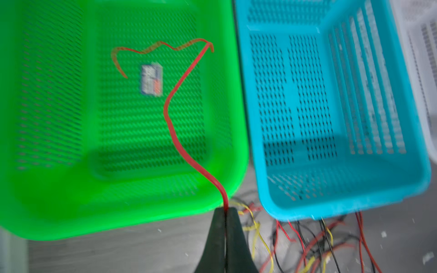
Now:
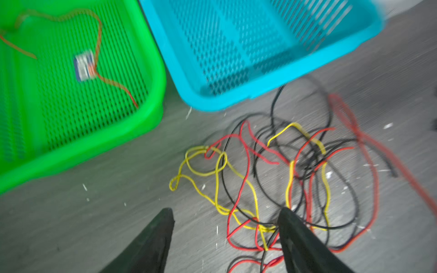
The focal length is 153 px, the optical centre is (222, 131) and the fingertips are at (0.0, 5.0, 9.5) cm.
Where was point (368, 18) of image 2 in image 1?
[418, 170]
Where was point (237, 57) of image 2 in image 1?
[291, 126]
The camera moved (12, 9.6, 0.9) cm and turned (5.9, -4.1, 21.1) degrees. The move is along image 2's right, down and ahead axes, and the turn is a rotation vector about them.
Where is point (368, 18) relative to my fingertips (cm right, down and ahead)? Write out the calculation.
Match in image 1: (418, 170)
Lens distortion: small, but non-square pixels can throw off triangulation
Depth by eye ≈ 18.5 cm
Right of the camera ≈ 17.7 cm
Down from the camera ≈ -12.9 cm
From the fingertips = (right, down, depth) − fingertips = (17.7, -12.9, 18.5) − (0.0, 5.0, 9.5) = (17.7, -17.9, 9.0) cm
Would the fingertips close on that exact spot? no
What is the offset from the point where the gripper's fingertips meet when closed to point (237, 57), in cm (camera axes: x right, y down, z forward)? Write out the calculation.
Match in image 1: (291, 126)
Lens distortion: small
With the camera's turn undone = (291, 126) rotated by (-5.9, 4.1, -21.1) degrees = (300, 114)
Disparity in x = 300 − 237 = 63 px
Pixels from centre = 300 − 222 = 78 px
Depth = (focal length × move right − pixels from centre × move ahead) / disparity = (153 × 12 − 78 × 0.9) / 63 = (1836 − 70.2) / 63 = 1765.8 / 63 = 28.0 cm
Right of the camera ≈ 2.8 cm
Down from the camera ≈ -12.8 cm
From the fingertips = (right, down, depth) − fingertips = (2.8, -12.8, 28.0) − (0.0, 5.0, 9.5) = (2.8, -17.8, 18.5) cm
Would the fingertips close on that exact spot? no
